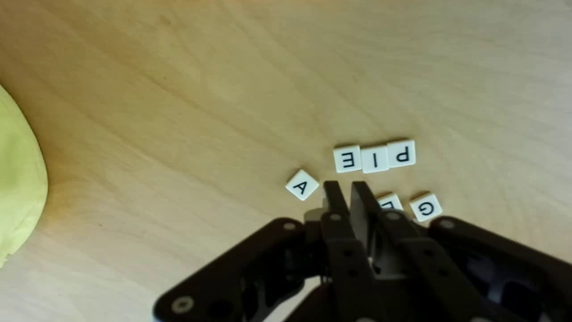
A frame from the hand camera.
<question>If you removed whichever of the block at [302, 184] or the tile at [400, 148] is further left in the image, which would remain?</question>
<answer>The tile</answer>
<question>Using pixel coordinates with the origin at the top-left corner, does the block at [302, 184] have a larger x value than the tile at [400, 148]?</question>
<answer>No</answer>
